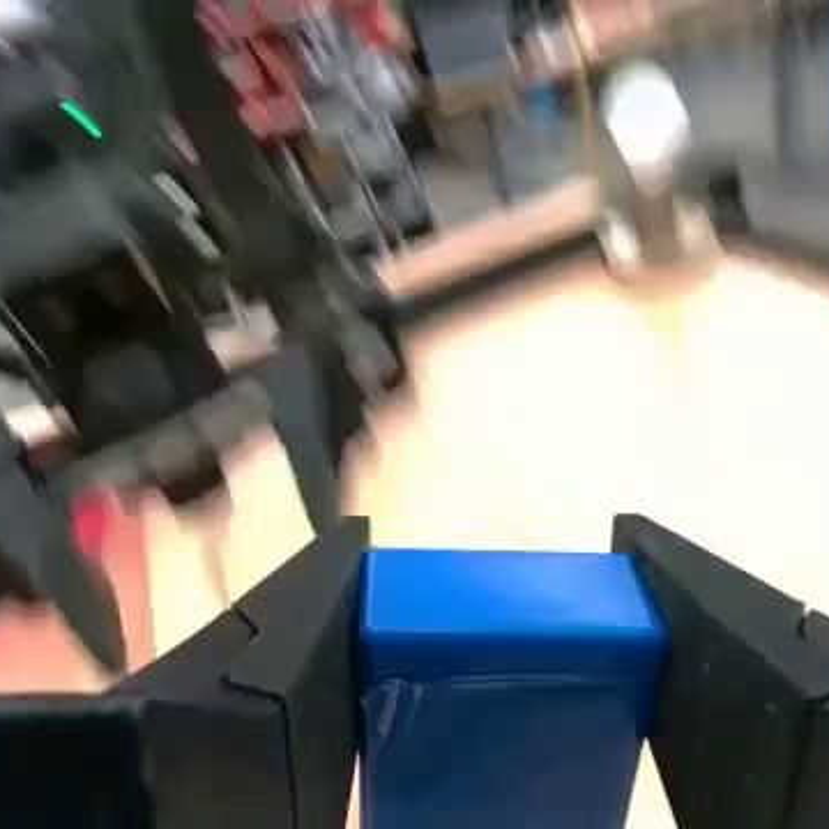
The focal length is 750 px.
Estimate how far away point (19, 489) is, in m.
0.221
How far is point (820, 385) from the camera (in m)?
0.466
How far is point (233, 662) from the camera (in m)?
0.063
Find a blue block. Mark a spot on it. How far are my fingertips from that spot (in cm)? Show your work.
Where the fingertips would meet: at (490, 546), depth ≈ 10.9 cm
Blue block: at (510, 636), depth ≈ 8.3 cm
Ahead = object depth − fingertip depth = 8.3 − 10.9 = -2.6 cm
Right of the fingertips ≈ 0.0 cm
Down from the fingertips ≈ 0.6 cm
Distance = √(ahead² + right² + down²) = √((-2.6)² + 0.0² + 0.6²) = 2.7 cm
